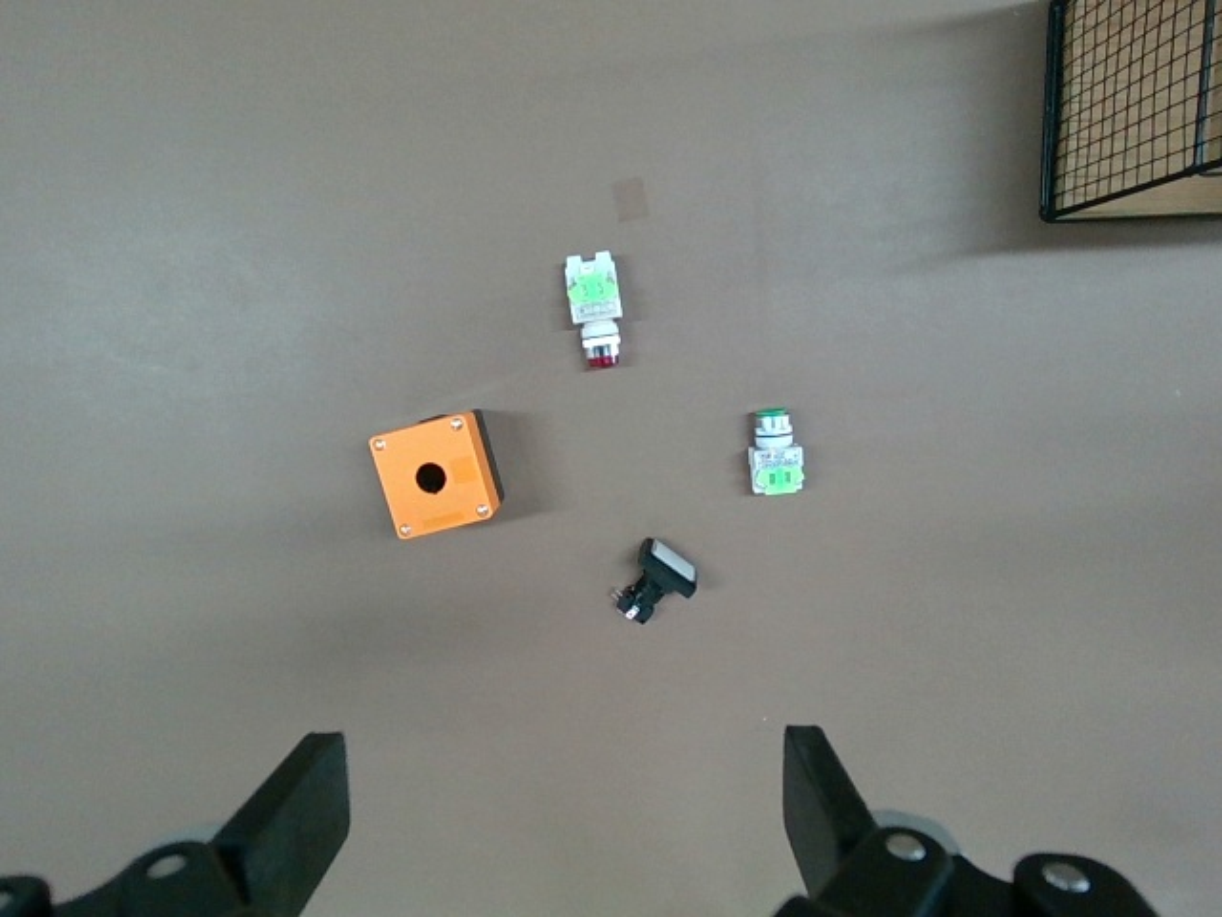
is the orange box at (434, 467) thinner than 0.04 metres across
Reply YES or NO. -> NO
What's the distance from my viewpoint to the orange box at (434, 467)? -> 534 millimetres
